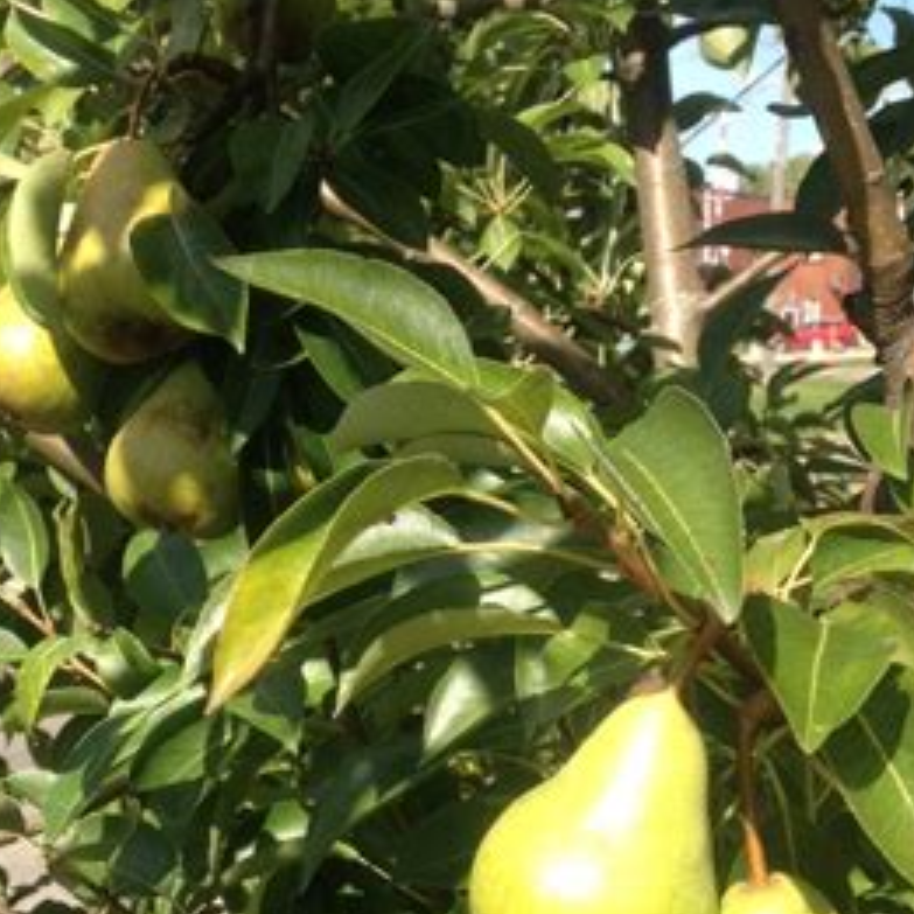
The range from the camera to the brown branch at (506, 306) is 115 centimeters.
The camera depth at the green leaf at (309, 558) is 67 centimeters.
Comparing the spot at (138, 271) and the spot at (873, 786), the smaller distance from the camera belongs to the spot at (873, 786).
The z-distance from the camera to the spot at (639, 873) is 69 centimeters.
Relative to the camera, the spot at (733, 894) sits at a depth of 72 centimeters.
